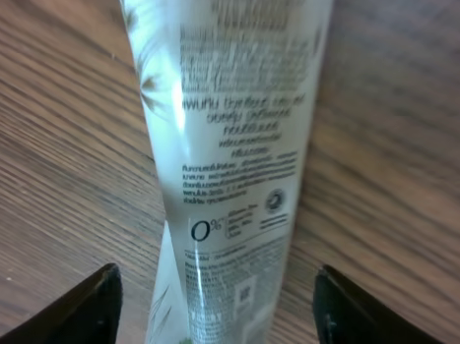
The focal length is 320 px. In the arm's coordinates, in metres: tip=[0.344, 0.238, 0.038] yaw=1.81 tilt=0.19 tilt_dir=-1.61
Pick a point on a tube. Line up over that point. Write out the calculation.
Tube: at (229, 43)
Where the gripper would land: (215, 282)
Gap right in the image: about 0.003 m
Gap up in the image: about 0.066 m
Image right, in the arm's axes = (cos(yaw), sin(yaw)) = (cos(1.81), sin(1.81)) = (-0.237, 0.972)
Image up, in the arm's axes = (-sin(yaw), cos(yaw)) = (-0.972, -0.237)
Move = gap right * image right + gap up * image up = 0.003 * (-0.237, 0.972) + 0.066 * (-0.972, -0.237) = (-0.065, -0.013) m
Goal = tip + move = (0.344, 0.238) + (-0.065, -0.013) = (0.279, 0.225) m
Distance to move = sqrt((-0.065)^2 + (-0.013)^2) = 0.066 m
Already lined up (within 0.02 m)? 0.066 >= 0.02, so no
